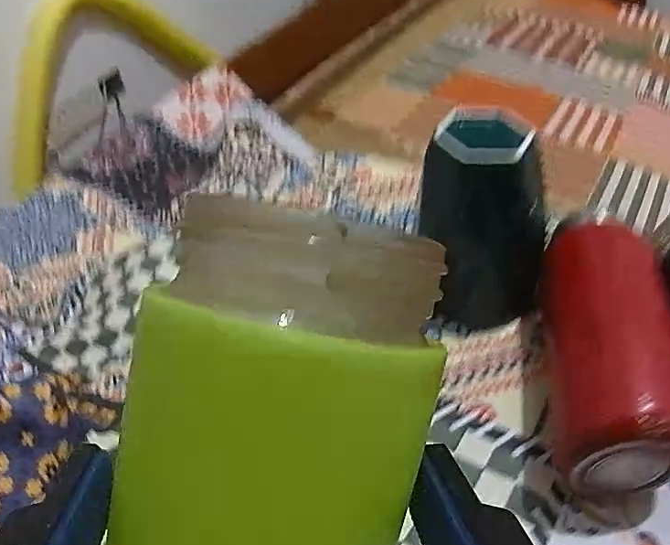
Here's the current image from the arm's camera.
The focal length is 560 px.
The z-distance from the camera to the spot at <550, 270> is 9.3 inches.
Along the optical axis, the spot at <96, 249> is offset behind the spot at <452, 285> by 7.6 inches.
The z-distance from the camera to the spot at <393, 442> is 3.6 inches.
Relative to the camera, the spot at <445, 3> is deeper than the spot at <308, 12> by 10.4 inches.
